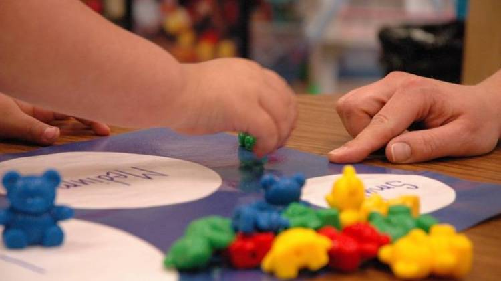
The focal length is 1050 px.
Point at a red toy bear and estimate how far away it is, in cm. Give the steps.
Position in the image: (353, 245)
Endpoints: (328, 251), (389, 237)
Span in the image = √((389 - 328)² + (251 - 237)²) = 63 px
Real span ≈ 3.4 cm
Depth = focal length · real span / span in the image = 1050 · 3.4 / 63 = 56.7 cm
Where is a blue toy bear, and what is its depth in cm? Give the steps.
Position in the image: (269, 206)
Endpoints: (241, 231), (303, 175)
Span in the image = √((303 - 241)² + (231 - 175)²) = 84 px
Real span ≈ 4.8 cm
Depth = focal length · real span / span in the image = 1050 · 4.8 / 84 = 60.0 cm
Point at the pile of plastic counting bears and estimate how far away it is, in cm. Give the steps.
Position in the image: (325, 233)
Endpoints: (186, 231), (469, 241)
Span in the image = √((469 - 186)² + (241 - 231)²) = 283 px
Real span ≈ 15.4 cm
Depth = focal length · real span / span in the image = 1050 · 15.4 / 283 = 57.1 cm
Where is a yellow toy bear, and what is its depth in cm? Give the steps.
Position in the image: (429, 253)
Endpoints: (379, 257), (472, 251)
Span in the image = √((472 - 379)² + (257 - 251)²) = 93 px
Real span ≈ 5.0 cm
Depth = focal length · real span / span in the image = 1050 · 5.0 / 93 = 56.5 cm
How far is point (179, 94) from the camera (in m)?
0.747
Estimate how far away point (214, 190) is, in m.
0.709
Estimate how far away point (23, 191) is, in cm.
57.5
